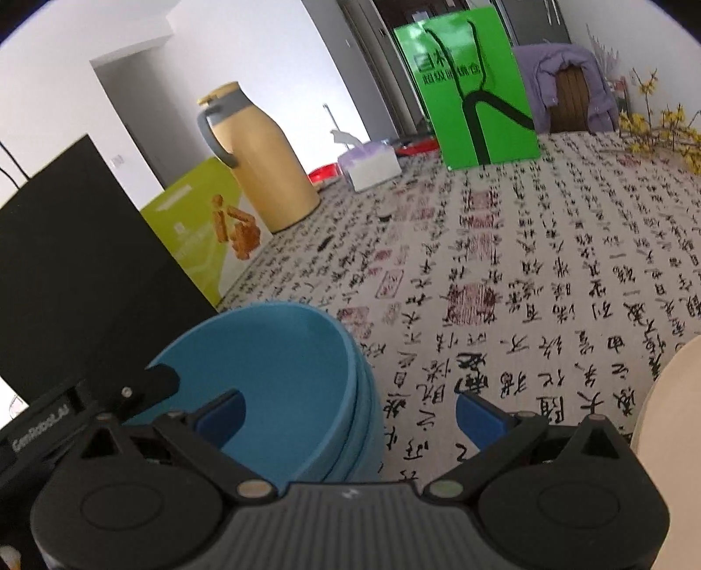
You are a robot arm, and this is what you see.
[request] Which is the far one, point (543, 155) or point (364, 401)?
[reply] It's point (543, 155).
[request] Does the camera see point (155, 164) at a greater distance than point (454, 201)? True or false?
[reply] true
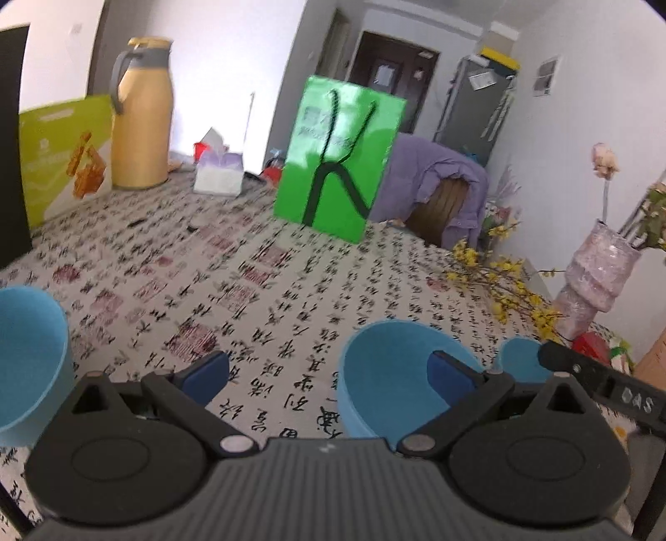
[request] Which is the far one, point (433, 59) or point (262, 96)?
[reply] It's point (433, 59).
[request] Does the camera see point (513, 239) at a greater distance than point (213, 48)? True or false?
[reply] false
